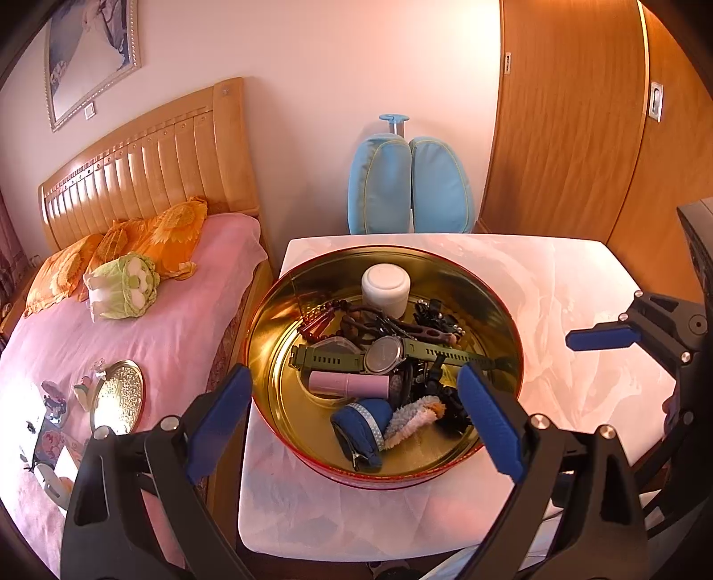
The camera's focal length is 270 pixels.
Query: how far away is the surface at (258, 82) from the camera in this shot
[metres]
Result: I'd estimate 0.797m.
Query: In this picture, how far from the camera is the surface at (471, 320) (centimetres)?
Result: Maybe 31.8cm.
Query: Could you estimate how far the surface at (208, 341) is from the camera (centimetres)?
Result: Close to 67.4cm.
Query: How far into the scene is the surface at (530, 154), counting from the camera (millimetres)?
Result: Looks like 760mm.
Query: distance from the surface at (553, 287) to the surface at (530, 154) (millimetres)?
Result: About 698mm.
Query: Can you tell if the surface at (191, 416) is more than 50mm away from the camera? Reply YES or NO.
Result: YES
